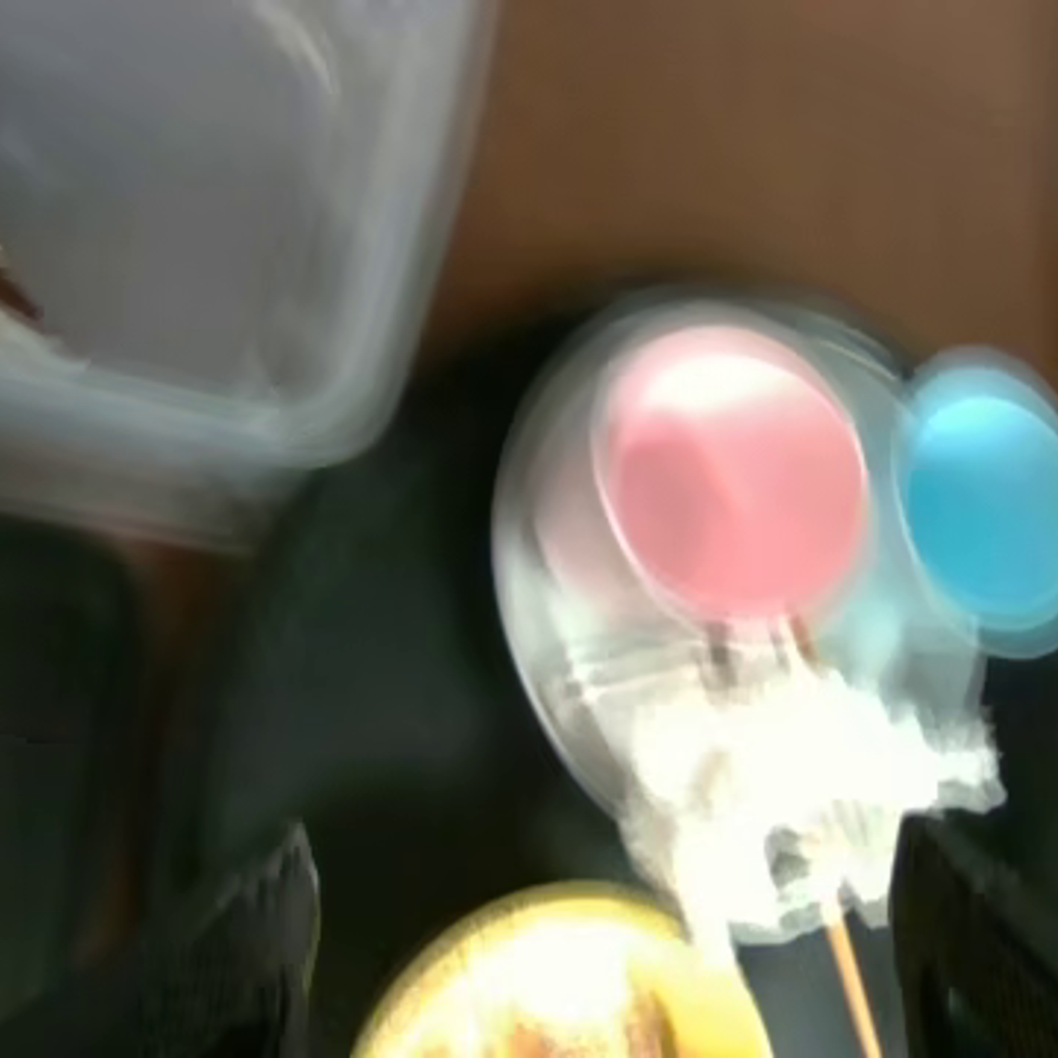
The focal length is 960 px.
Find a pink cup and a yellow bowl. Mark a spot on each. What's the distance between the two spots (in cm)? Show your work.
Pink cup: at (703, 504), depth ≈ 26.7 cm
Yellow bowl: at (571, 953), depth ≈ 28.1 cm
Offset in the image plane ≈ 13.7 cm
Depth offset = 28.1 - 26.7 = 1.4 cm
Distance = √(offset in the image plane² + depth offset²) = √(13.7² + 1.4²) = 13.8 cm
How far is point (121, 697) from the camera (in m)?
0.260
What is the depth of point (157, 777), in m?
0.257
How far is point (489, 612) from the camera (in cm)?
30.6
